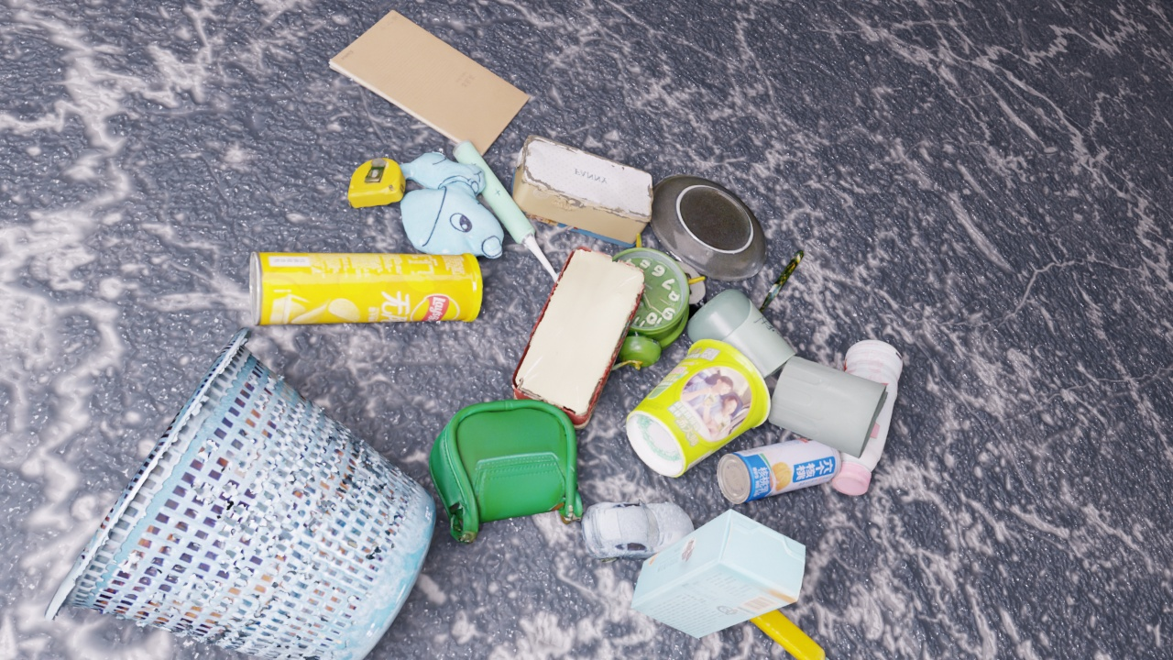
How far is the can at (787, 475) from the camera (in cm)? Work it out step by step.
Opposite edges: (718, 483), (840, 454)
Actual span across the view ≈ 13.6 cm
Span in pixels = √((840 − 718)² + (483 − 454)²) = 125 px
Focal length ≈ 840 px
Depth = focal length × actual span / span in pixels = 840 × 13.6 / 125 = 91.4 cm
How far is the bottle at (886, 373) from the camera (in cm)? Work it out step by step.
Opposite edges: (878, 339), (846, 494)
Actual span across the view ≈ 18.6 cm
Span in pixels = √((878 − 846)² + (494 − 339)²) = 158 px
Depth = focal length × actual span / span in pixels = 840 × 18.6 / 158 = 98.9 cm
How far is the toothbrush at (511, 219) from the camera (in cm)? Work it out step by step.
Opposite edges: (457, 144), (556, 280)
Actual span across the view ≈ 19.5 cm
Span in pixels = √((556 − 457)² + (280 − 144)²) = 168 px
Depth = focal length × actual span / span in pixels = 840 × 19.5 / 168 = 97.5 cm
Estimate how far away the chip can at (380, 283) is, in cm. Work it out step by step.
Opposite edges: (249, 288), (483, 288)
Actual span across the view ≈ 22.8 cm
Span in pixels = 483 − 249 = 234 px
Depth = focal length × actual span / span in pixels = 840 × 22.8 / 234 = 81.8 cm
